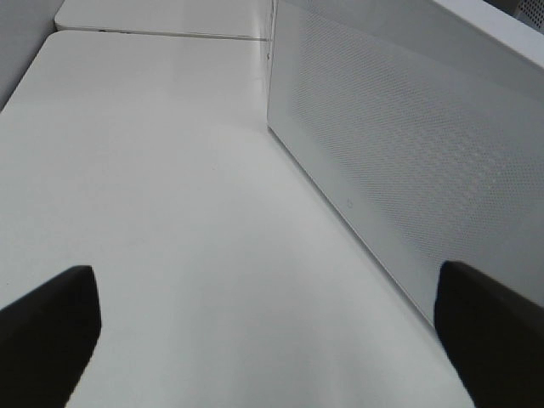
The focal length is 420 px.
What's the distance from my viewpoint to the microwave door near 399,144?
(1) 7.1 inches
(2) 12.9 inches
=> 2
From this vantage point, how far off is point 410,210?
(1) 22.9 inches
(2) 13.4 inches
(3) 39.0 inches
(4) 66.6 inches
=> 2
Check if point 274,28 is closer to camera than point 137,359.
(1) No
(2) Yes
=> 1
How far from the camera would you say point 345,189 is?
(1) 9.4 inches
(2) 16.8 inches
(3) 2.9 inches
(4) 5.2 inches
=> 2
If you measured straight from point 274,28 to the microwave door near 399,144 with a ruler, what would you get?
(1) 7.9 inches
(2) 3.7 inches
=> 1
